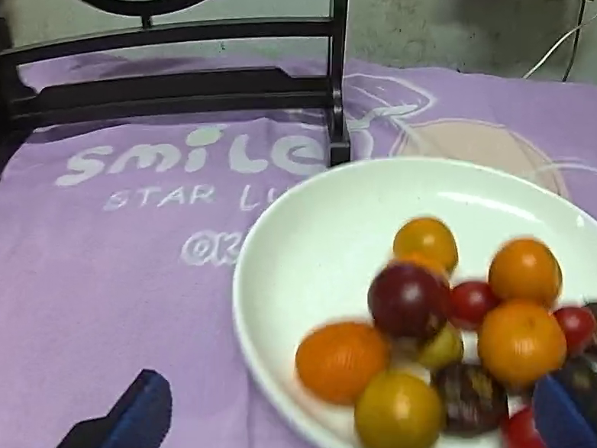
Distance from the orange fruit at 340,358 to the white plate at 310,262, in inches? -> 3.8 inches
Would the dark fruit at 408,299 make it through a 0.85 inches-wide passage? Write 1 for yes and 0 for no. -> 0
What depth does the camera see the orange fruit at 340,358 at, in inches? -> 7.9 inches
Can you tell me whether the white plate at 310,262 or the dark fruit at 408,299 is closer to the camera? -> The dark fruit
